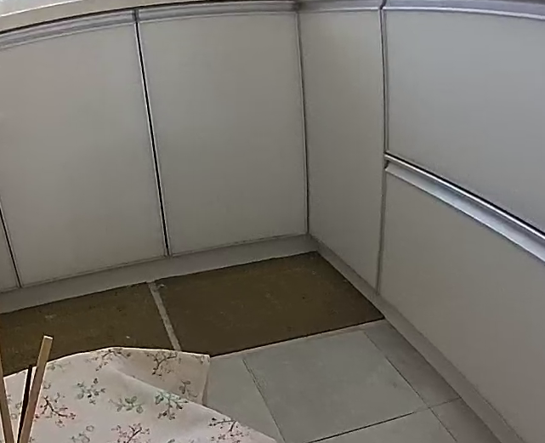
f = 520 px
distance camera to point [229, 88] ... 1.29 metres
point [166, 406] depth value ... 0.57 metres
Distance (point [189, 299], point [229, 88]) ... 0.55 metres
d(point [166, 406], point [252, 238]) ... 0.91 metres
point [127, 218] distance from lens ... 1.31 metres
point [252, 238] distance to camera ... 1.47 metres
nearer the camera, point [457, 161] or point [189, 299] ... point [457, 161]
